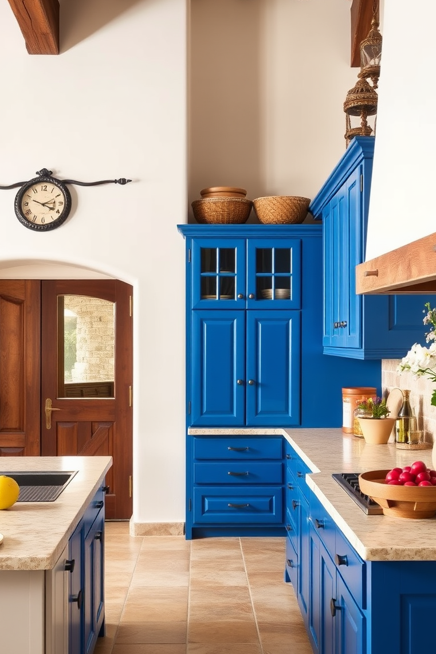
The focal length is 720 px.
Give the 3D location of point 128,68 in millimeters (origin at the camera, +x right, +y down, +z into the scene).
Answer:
(-660, -1908, 5279)

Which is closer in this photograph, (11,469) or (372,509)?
(372,509)

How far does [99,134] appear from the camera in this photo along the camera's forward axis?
5.27 meters

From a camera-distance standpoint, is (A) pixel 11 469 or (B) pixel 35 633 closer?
(B) pixel 35 633

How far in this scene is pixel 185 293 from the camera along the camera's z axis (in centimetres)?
528

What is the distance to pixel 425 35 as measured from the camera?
209 cm

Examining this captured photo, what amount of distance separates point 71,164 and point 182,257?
1.06 metres

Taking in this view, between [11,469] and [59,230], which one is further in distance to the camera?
[59,230]

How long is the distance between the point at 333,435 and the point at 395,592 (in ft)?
7.23

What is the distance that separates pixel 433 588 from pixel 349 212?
2.50m

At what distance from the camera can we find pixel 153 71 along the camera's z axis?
5.29m

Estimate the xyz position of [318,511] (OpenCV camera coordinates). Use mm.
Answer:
(412, 753, 2946)

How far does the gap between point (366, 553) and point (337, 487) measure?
0.80m

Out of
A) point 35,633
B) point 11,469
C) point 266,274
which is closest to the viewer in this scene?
point 35,633

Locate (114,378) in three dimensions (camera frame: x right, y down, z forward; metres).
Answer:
(-0.84, 0.42, 5.87)

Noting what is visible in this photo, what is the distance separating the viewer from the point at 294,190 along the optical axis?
18.7 feet

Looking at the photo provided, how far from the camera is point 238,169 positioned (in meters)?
5.75

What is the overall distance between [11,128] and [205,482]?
2.94m

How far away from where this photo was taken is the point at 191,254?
5.20 m

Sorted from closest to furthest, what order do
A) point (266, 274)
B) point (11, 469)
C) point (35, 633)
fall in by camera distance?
point (35, 633), point (11, 469), point (266, 274)

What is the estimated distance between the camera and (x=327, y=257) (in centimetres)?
496

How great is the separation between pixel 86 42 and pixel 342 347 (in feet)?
9.70

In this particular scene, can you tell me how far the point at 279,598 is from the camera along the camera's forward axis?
407 centimetres
